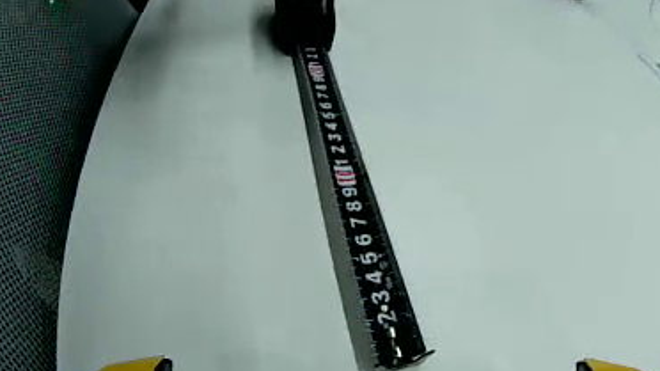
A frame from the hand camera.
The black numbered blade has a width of 3 cm.
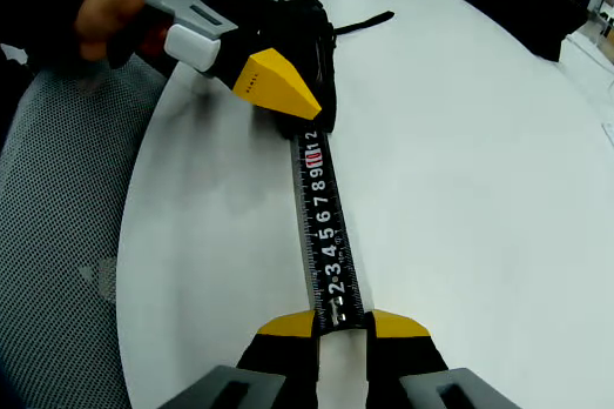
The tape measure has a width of 2 cm.
